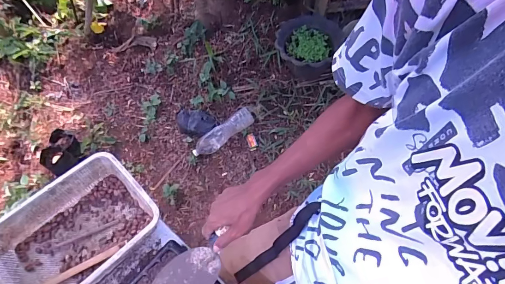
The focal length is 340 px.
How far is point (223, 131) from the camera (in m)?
1.566
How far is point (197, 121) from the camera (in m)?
1.626
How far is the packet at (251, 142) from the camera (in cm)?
161.6
